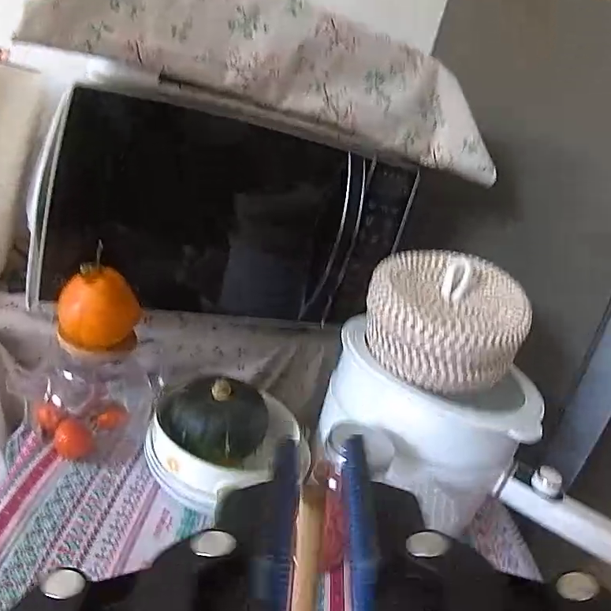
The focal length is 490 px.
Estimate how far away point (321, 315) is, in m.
0.66
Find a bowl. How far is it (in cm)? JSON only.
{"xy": [191, 471], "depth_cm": 41.7}
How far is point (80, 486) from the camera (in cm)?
42.1
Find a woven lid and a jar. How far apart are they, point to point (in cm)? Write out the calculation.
Woven lid: pixel (442, 369), depth ≈ 41.3 cm
Jar: pixel (111, 389), depth ≈ 46.7 cm
Difference across the image ≈ 32.4 cm
Depth difference = 46.7 − 41.3 = 5.4 cm
Total distance = √(difference across the image² + depth difference²) = √(32.4² + 5.4²) = 32.8 cm
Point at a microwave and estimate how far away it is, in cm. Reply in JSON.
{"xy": [214, 225], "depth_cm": 54.0}
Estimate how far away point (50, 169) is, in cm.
42.5
